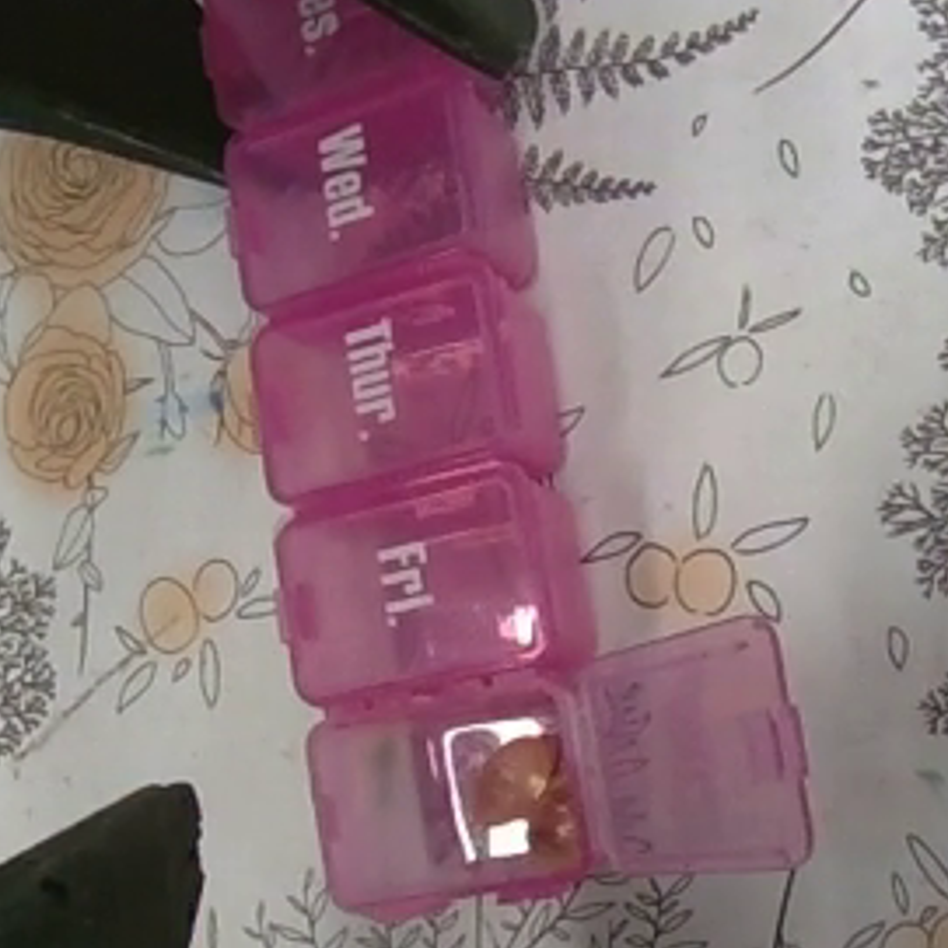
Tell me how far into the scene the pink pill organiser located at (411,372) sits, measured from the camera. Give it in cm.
18.5 centimetres

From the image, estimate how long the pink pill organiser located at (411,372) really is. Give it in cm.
4.2 centimetres

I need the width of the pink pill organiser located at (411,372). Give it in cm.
2.7 centimetres

